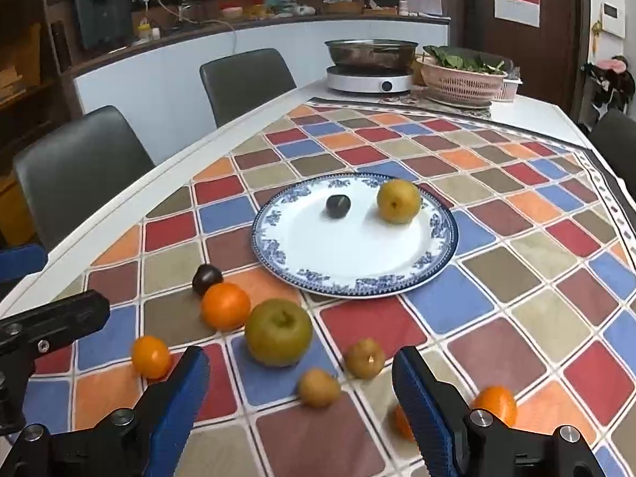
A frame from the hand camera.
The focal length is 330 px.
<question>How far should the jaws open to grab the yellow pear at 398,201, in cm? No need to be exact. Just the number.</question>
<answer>5</answer>
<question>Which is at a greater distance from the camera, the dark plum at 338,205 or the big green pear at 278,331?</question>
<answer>dark plum</answer>
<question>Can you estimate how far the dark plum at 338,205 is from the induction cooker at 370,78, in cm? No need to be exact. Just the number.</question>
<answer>57</answer>
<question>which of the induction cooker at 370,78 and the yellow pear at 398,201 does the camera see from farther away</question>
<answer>induction cooker</answer>
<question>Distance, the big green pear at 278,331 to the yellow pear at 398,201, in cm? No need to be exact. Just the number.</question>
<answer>20</answer>
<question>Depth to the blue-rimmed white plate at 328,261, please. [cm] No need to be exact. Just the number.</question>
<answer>32</answer>
